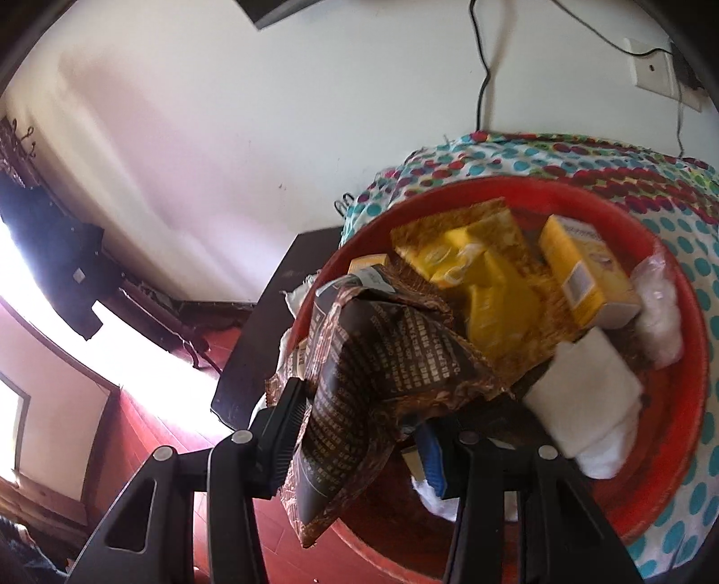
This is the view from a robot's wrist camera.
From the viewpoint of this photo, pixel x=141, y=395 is 150.9 cm away.
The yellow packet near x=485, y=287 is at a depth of 14.9 cm.
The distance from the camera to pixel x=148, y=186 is 71.4 cm.
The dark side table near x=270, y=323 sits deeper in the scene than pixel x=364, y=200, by 7.2 cm.
